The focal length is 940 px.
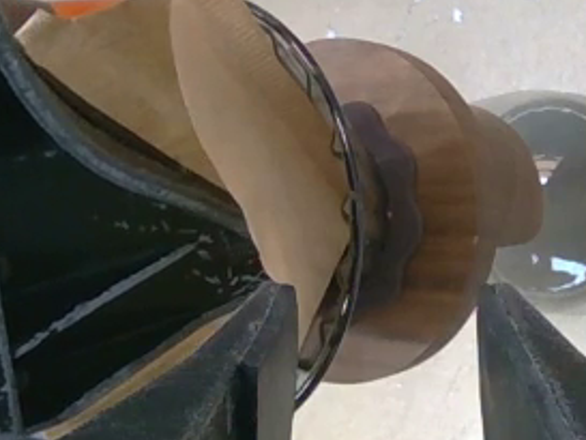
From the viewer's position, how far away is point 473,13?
0.398 metres

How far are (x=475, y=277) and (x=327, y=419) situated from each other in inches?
9.07

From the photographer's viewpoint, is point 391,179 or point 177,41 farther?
point 391,179

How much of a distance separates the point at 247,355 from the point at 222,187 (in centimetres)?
9.0

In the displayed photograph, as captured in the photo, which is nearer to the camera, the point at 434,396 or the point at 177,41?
the point at 177,41

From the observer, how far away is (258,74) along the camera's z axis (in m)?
0.194

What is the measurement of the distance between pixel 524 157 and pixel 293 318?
16.2 centimetres

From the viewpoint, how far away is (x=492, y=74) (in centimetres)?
39.2

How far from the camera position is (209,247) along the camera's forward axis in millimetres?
204

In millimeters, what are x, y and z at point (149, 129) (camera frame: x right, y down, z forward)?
(-28, -18, 190)

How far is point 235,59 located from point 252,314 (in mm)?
79

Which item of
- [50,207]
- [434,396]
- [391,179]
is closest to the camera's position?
[50,207]

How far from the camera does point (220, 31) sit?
0.633 ft

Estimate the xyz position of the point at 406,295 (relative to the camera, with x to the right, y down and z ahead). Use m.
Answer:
(0.030, 0.019, 0.239)

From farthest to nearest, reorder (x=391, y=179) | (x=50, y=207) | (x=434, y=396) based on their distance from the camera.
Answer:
(x=434, y=396) > (x=391, y=179) > (x=50, y=207)

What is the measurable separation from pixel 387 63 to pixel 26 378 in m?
0.129

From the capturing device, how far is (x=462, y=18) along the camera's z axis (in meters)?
0.402

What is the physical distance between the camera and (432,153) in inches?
9.45

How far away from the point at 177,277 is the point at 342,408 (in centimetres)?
26.6

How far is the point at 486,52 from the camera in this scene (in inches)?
15.53

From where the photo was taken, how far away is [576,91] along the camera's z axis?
1.204ft

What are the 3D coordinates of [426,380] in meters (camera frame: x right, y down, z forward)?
(0.061, 0.073, 0.421)
